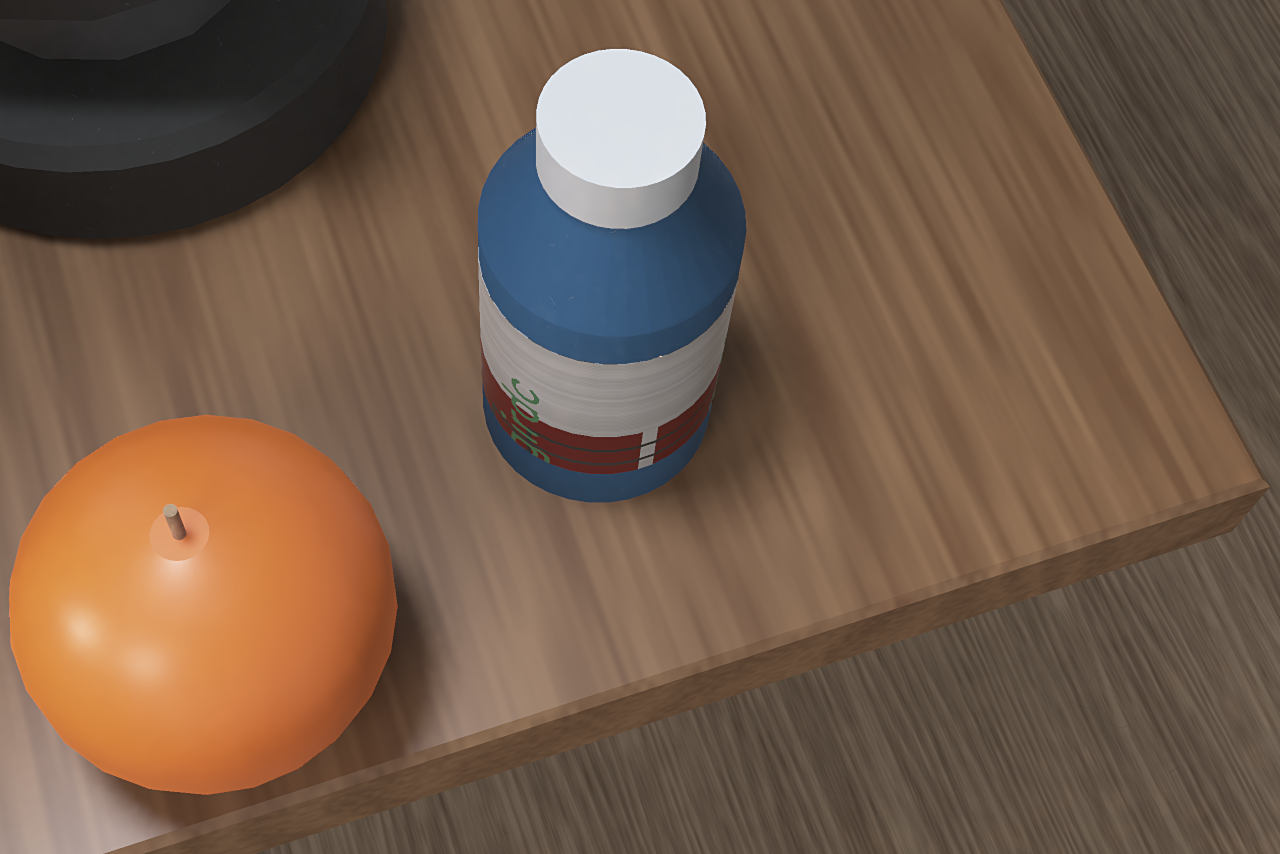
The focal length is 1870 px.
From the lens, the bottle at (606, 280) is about 34.2 cm away.
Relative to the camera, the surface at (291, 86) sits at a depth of 42.1 cm.
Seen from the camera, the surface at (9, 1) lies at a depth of 37.5 cm.
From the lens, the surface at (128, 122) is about 41.1 cm away.
